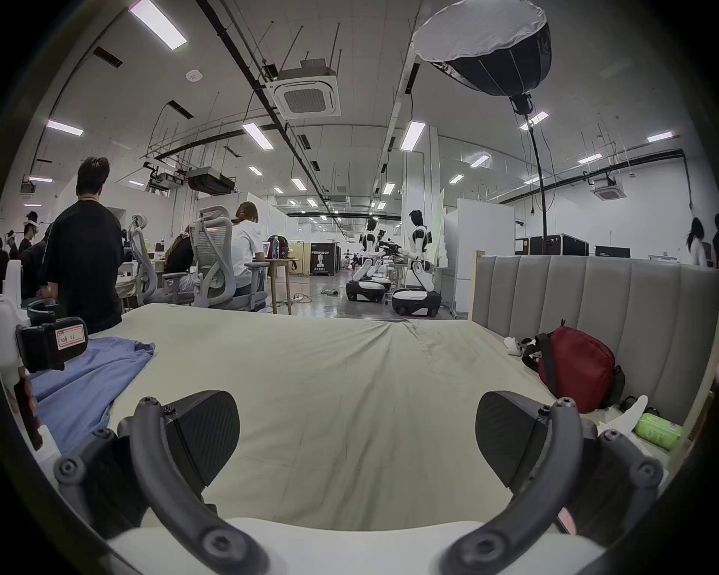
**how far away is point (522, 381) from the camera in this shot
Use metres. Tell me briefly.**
Approximately 0.43 metres.

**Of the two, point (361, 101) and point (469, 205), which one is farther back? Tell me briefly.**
Farther: point (361, 101)

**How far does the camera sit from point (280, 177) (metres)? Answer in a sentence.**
Its depth is about 6.81 metres.

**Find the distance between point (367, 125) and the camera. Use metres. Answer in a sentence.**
The camera is 5.10 metres from point (367, 125).

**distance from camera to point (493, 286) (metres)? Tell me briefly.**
Roughly 0.85 metres from the viewpoint.

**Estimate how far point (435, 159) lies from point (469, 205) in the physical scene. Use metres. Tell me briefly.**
Approximately 3.72 metres.

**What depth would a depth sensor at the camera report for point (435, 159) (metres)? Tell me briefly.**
Roughly 5.32 metres from the viewpoint.

